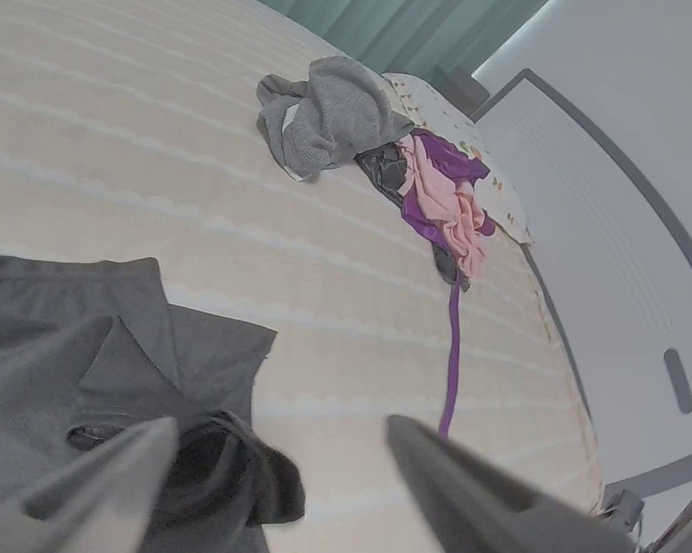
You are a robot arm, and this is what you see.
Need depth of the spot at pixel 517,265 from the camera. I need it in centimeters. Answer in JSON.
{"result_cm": 86.8}

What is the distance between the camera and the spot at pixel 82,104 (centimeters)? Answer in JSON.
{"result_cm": 21.1}

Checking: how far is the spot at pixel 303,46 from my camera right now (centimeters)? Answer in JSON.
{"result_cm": 75.7}

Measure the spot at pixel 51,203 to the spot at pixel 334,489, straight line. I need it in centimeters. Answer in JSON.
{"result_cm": 29.6}

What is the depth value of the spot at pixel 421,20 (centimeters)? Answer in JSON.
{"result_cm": 123.7}

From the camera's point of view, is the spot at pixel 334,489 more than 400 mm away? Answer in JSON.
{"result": false}

